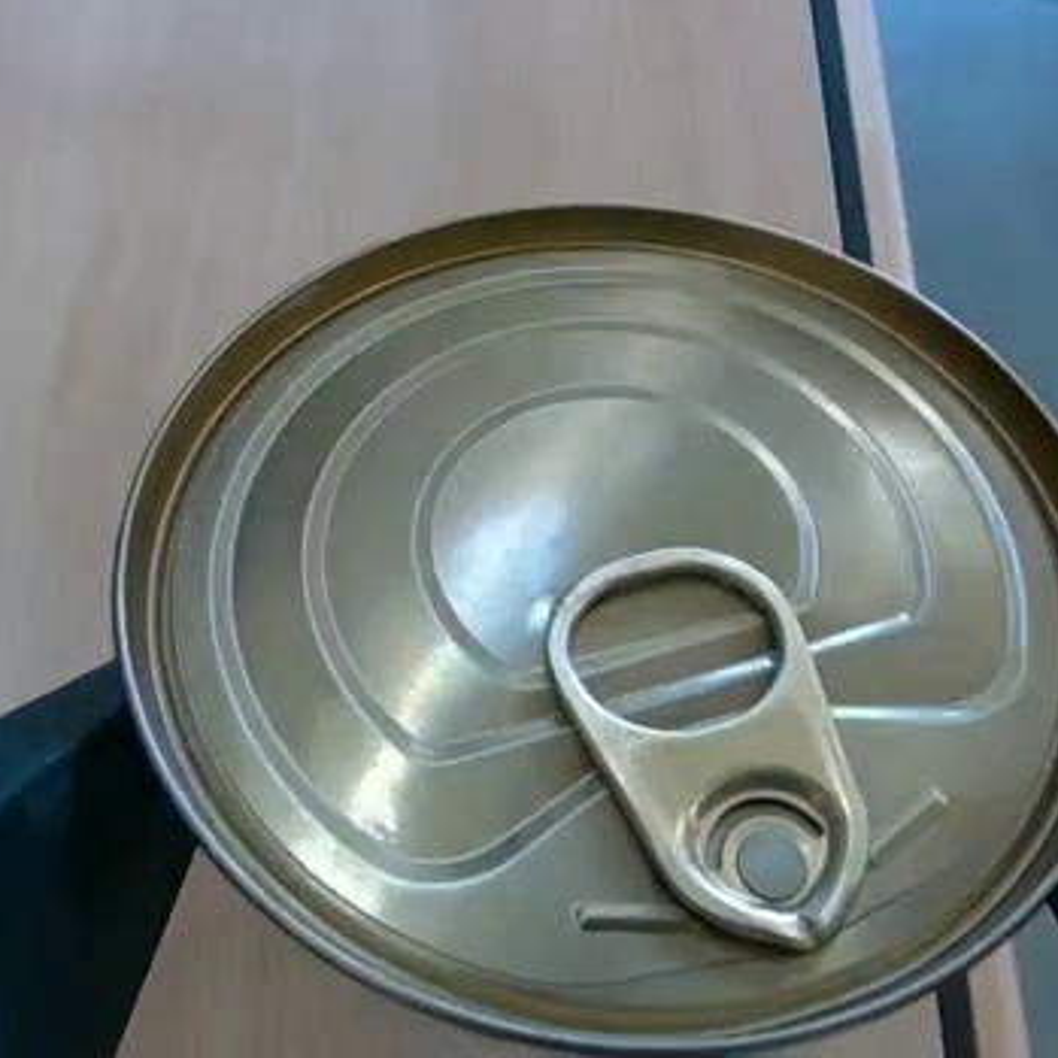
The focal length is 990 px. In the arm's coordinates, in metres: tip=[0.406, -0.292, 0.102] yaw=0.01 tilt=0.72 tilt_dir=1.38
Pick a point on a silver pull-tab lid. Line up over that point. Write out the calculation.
Silver pull-tab lid: pixel (735, 789)
Spot straight below the gripper: (621, 682)
Offset right in the image ≈ 0.001 m
Offset up in the image ≈ -0.014 m
Image right, in the arm's axes = (cos(yaw), sin(yaw)) = (cos(0.01), sin(0.01)) = (1.000, 0.010)
Image up, in the arm's axes = (-sin(yaw), cos(yaw)) = (-0.010, 1.000)
Move = offset right * image right + offset up * image up = 0.001 * (1.000, 0.010) + (-0.014) * (-0.010, 1.000) = (0.001, -0.014) m
Goal = tip + move = (0.406, -0.292) + (0.001, -0.014) = (0.407, -0.306) m
Length of the move = sqrt(0.001^2 + (-0.014)^2) = 0.014 m
Lined up before moving (within 0.02 m)? 0.014 < 0.02, so yes
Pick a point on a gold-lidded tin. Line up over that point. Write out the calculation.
Gold-lidded tin: pixel (553, 392)
Spot straight below the gripper: (621, 682)
Offset right in the image ≈ -0.013 m
Offset up in the image ≈ 0.022 m
Image right, in the arm's axes = (cos(yaw), sin(yaw)) = (cos(0.01), sin(0.01)) = (1.000, 0.010)
Image up, in the arm's axes = (-sin(yaw), cos(yaw)) = (-0.010, 1.000)
Move = offset right * image right + offset up * image up = -0.013 * (1.000, 0.010) + 0.022 * (-0.010, 1.000) = (-0.013, 0.022) m
Goal = tip + move = (0.406, -0.292) + (-0.013, 0.022) = (0.393, -0.270) m
Length of the move = sqrt((-0.013)^2 + 0.022^2) = 0.026 m
Lined up before moving (within 0.02 m)? 0.026 >= 0.02, so no
